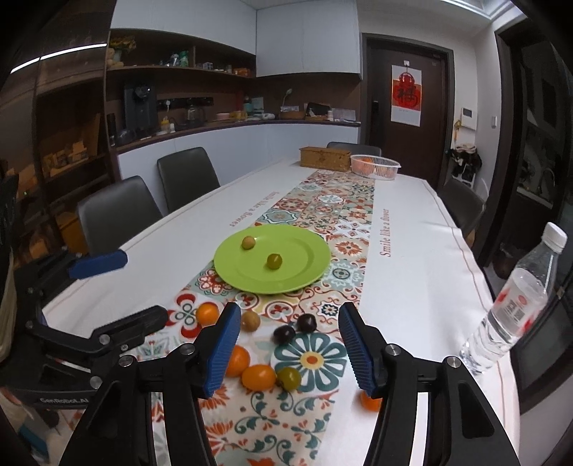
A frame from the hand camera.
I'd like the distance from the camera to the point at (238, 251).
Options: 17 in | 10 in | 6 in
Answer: 17 in
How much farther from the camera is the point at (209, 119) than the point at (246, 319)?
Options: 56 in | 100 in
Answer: 56 in
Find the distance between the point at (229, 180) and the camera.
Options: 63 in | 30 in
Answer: 63 in
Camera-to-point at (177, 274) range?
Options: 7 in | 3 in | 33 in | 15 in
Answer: 15 in
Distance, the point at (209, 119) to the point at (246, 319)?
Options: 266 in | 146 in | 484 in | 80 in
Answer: 80 in
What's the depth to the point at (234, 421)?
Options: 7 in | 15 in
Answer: 7 in
